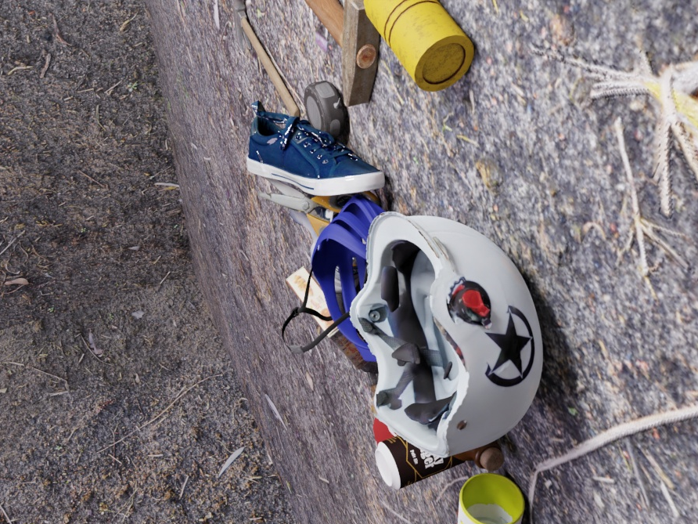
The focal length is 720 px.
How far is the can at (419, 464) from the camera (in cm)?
104.8
